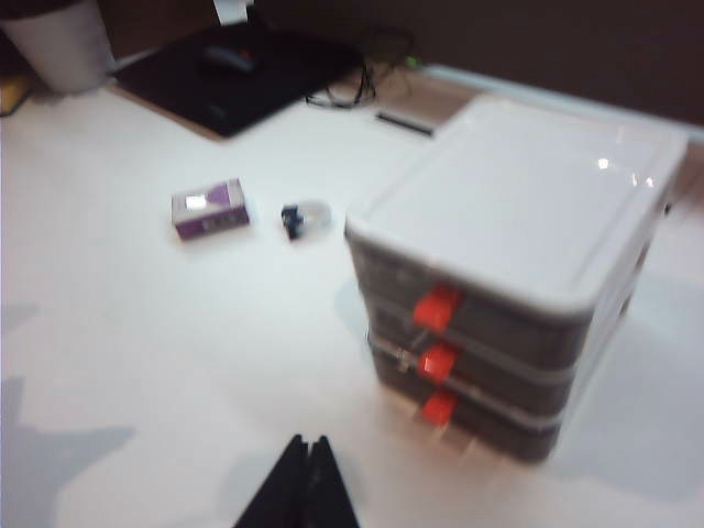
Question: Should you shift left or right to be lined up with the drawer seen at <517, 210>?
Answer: right

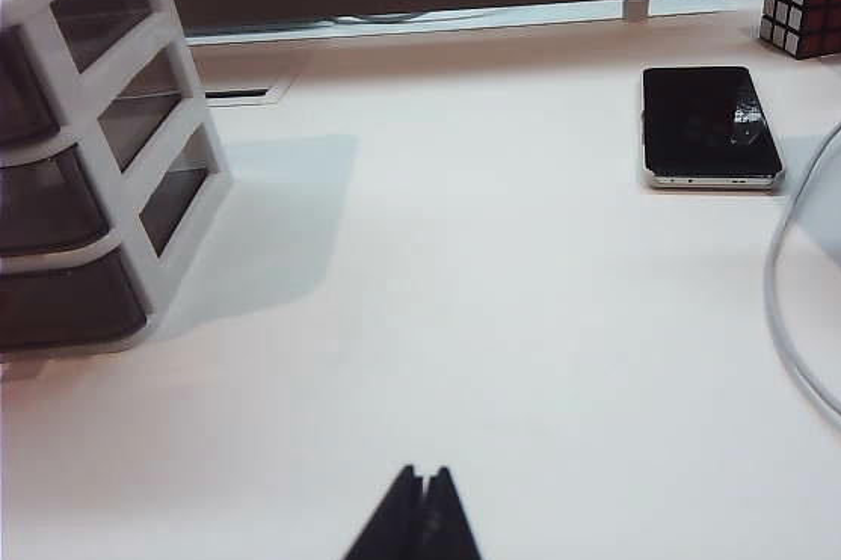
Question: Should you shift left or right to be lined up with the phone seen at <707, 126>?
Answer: right

